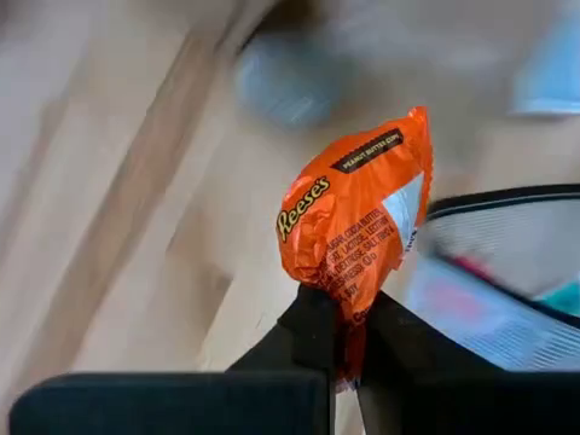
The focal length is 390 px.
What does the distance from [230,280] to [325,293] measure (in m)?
0.16

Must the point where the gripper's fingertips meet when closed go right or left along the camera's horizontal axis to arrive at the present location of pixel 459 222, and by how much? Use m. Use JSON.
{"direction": "right", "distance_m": 0.113}

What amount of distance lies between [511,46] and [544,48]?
32mm

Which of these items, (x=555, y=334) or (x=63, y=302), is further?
(x=555, y=334)

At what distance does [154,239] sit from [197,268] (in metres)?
0.03

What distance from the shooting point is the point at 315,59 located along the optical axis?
25.8cm

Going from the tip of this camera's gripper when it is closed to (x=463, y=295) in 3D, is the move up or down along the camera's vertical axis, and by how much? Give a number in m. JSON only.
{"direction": "down", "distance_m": 0.039}

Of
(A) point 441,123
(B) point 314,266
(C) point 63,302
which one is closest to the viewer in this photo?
(B) point 314,266

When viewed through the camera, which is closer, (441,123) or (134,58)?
(134,58)

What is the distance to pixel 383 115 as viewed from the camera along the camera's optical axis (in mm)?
270

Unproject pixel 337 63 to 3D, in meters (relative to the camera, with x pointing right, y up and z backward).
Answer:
(0.032, 0.103, -0.262)

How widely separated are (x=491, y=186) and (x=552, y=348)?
14.8 cm

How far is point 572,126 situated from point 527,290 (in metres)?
0.14

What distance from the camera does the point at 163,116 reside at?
0.24 metres

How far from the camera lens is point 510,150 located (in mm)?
297

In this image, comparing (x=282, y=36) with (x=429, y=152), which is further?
(x=282, y=36)

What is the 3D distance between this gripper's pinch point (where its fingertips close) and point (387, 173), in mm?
37

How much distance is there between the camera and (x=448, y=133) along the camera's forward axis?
284 mm

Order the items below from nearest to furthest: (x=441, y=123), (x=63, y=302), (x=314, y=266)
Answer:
(x=314, y=266) → (x=63, y=302) → (x=441, y=123)

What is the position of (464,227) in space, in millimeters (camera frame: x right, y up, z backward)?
(131, -8, -288)

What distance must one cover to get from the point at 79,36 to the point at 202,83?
2.78 inches

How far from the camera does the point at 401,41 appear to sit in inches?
10.73

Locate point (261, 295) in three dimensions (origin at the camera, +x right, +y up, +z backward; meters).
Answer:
(-0.018, -0.050, -0.250)

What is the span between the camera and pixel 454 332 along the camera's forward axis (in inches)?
11.34

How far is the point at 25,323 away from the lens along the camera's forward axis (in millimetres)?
216

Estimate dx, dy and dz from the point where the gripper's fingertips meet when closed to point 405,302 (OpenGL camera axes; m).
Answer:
(0.069, -0.041, -0.168)

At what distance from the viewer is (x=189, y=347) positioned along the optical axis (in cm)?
23.8
